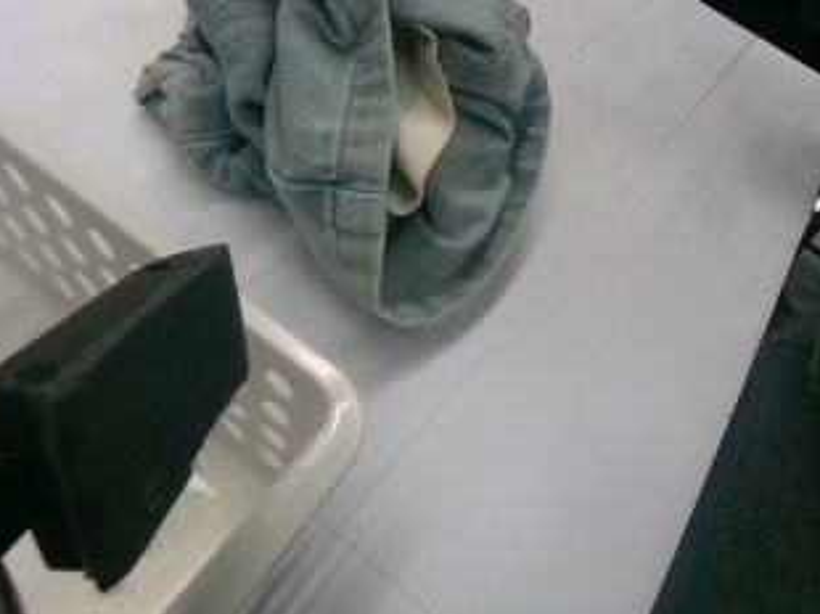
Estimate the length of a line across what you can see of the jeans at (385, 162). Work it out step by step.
Real span ≈ 14.9 cm
Edge pixels: (191, 162), (540, 162)
Apparent span = 540 - 191 = 349 px
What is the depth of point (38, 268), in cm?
18.7
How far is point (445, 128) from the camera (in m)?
0.208
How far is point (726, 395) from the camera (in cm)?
27.9
